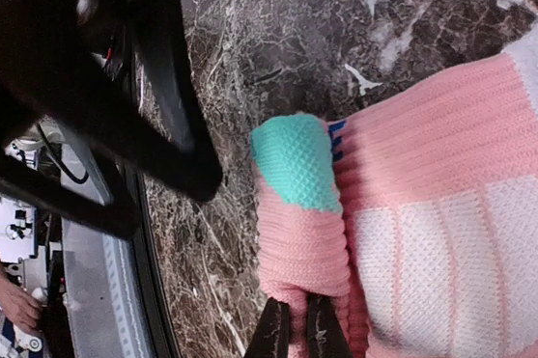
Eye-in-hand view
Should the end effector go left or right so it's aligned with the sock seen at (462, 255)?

right

